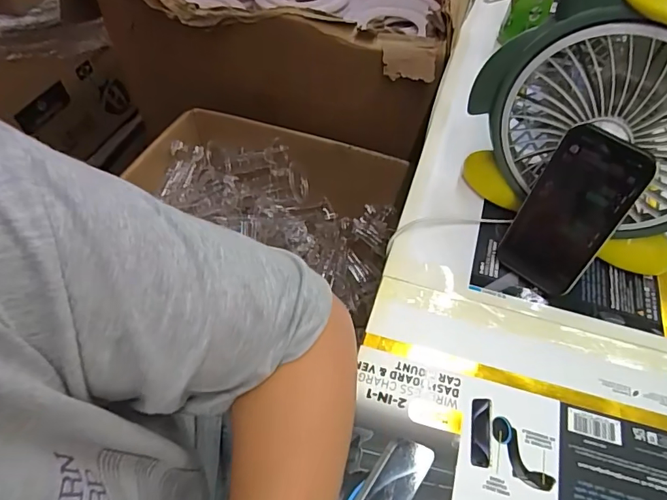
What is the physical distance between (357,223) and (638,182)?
1.614 feet

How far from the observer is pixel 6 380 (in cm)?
18.3

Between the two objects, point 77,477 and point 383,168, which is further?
point 383,168

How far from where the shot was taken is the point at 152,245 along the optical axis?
22.7cm

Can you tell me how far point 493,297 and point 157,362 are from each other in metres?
0.306

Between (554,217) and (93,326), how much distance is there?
0.364 m

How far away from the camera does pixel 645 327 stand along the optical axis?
0.410 m

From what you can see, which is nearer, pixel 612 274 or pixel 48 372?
pixel 48 372

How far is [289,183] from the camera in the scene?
79.5cm

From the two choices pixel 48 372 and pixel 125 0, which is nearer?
pixel 48 372

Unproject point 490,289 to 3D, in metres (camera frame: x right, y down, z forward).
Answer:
(0.152, 0.038, 0.433)

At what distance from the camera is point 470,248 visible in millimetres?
456

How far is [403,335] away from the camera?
16.02 inches

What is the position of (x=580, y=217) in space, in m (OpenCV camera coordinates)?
(0.216, -0.029, 0.386)

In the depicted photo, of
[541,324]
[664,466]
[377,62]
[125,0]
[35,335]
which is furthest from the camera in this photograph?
[125,0]

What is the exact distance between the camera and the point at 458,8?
0.686m

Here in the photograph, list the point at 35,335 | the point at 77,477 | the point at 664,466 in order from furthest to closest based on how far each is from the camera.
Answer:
the point at 664,466
the point at 77,477
the point at 35,335

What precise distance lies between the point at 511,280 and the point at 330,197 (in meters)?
0.461

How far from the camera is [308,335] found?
0.963 feet

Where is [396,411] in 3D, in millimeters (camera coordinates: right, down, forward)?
(51, 130, 368)

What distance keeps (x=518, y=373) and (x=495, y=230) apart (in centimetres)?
15.5

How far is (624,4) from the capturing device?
12.70 inches

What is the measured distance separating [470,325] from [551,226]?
117 millimetres
